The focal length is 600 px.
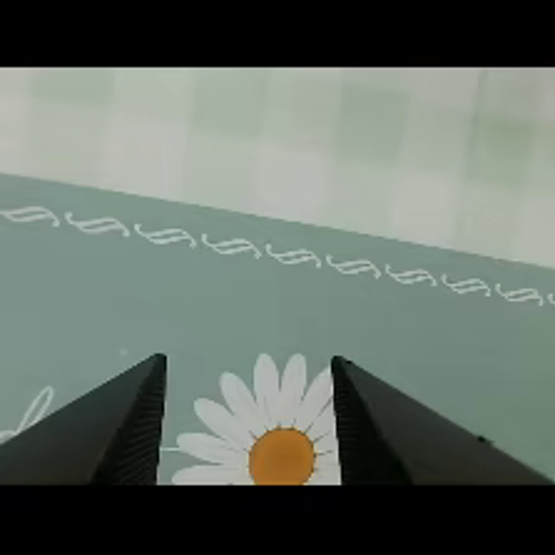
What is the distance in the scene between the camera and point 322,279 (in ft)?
1.085

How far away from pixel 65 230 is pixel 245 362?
0.381 feet

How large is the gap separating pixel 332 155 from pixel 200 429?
0.165 m

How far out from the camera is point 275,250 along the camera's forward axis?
32.4 centimetres

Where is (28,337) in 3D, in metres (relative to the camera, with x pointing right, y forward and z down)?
(-0.126, 0.299, 0.030)

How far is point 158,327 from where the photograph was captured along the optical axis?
1.027 feet

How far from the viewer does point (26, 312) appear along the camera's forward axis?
298mm

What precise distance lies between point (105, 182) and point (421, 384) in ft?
0.683

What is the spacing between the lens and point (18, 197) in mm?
295

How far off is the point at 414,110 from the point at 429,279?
3.74 inches

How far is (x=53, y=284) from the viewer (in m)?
0.300

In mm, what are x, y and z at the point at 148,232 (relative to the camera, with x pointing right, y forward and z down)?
(-67, 309, -23)

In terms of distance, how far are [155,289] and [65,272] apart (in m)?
0.046

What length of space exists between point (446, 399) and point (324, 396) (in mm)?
74

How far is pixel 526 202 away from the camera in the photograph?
13.90 inches

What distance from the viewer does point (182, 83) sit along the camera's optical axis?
30.9cm

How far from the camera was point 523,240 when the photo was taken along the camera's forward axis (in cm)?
35.4

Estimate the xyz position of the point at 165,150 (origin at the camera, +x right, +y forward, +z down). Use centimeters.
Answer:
(-5.8, 30.9, -6.6)
